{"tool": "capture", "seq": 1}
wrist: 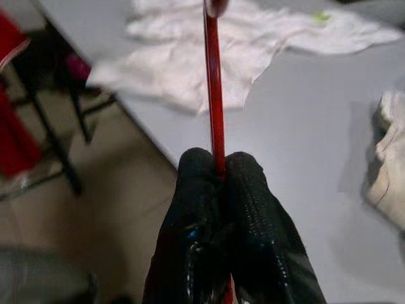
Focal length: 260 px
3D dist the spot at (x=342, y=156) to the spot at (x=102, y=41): 404 millimetres.
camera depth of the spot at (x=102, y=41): 417 millimetres.
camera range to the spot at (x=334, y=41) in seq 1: 559 millimetres.
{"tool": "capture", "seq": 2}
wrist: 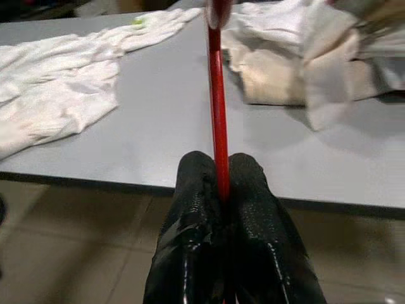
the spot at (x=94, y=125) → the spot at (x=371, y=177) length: 312 millimetres.
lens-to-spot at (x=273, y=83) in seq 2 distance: 338 millimetres.
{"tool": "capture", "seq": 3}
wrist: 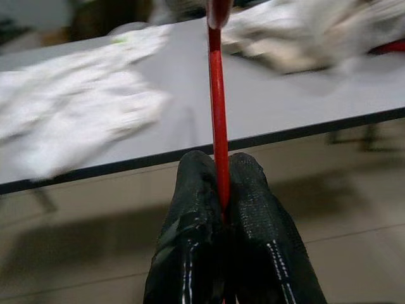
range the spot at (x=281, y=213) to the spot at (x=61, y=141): 325 millimetres.
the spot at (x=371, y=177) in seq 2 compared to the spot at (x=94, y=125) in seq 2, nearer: The spot at (x=371, y=177) in seq 2.
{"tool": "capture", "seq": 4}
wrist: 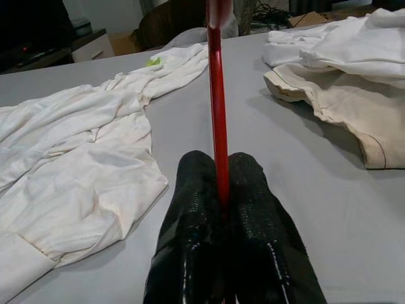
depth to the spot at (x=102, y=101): 361 millimetres.
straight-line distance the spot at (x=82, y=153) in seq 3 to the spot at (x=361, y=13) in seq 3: 435 millimetres.
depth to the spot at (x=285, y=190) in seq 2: 228 millimetres.
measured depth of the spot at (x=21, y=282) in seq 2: 857 millimetres.
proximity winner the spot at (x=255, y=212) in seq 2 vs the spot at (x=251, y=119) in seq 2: The spot at (x=255, y=212) in seq 2.
